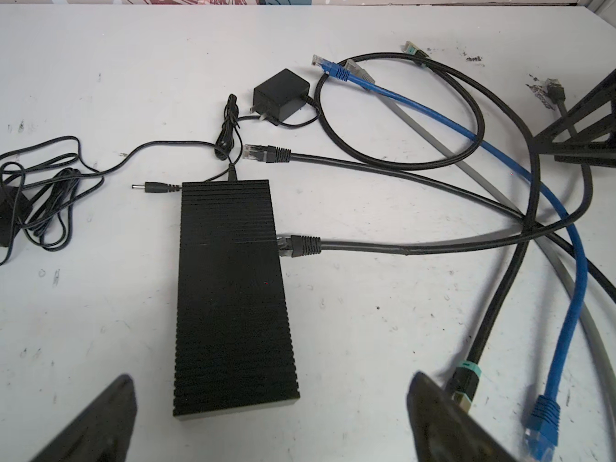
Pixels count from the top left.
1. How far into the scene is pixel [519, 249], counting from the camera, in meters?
0.272
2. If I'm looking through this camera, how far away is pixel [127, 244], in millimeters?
213
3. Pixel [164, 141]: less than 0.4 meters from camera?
yes
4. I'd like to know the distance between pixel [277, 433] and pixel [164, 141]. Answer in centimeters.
23.4
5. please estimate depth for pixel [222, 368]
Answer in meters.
0.166
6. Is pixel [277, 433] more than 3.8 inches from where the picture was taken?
yes
